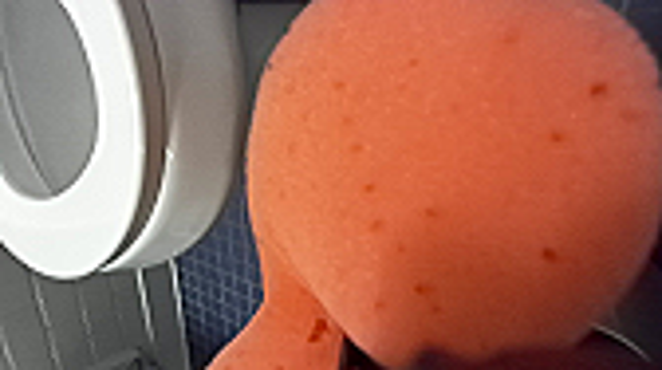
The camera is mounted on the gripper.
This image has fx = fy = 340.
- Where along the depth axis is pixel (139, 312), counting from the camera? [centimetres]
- 101.0 centimetres
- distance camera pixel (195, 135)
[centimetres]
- 19.9 centimetres
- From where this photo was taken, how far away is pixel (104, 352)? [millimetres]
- 934 millimetres
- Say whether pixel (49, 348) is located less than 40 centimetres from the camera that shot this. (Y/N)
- N
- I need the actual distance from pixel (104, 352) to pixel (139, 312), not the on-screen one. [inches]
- 4.9 inches
